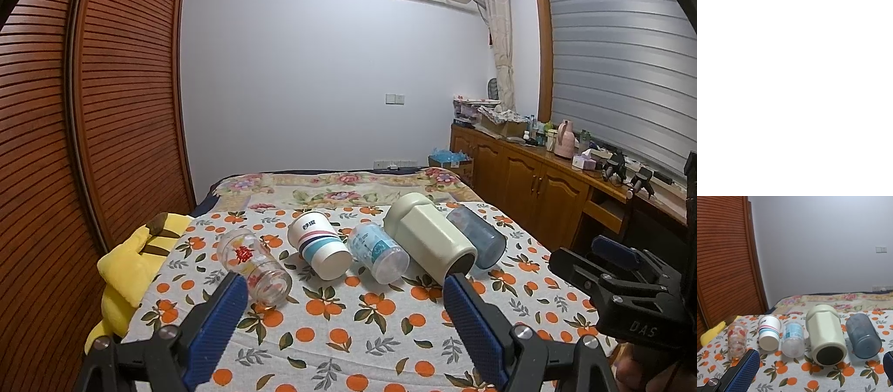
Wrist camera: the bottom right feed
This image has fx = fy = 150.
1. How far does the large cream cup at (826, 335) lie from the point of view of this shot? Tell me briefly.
Depth: 27 centimeters.
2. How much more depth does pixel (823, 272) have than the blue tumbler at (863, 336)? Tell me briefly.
201 centimeters behind.
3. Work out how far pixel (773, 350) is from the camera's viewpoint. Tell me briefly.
37 centimeters.
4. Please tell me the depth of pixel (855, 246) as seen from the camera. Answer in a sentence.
I'd estimate 201 centimeters.
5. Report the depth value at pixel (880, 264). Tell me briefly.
About 196 centimeters.
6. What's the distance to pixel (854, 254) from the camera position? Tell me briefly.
205 centimeters.
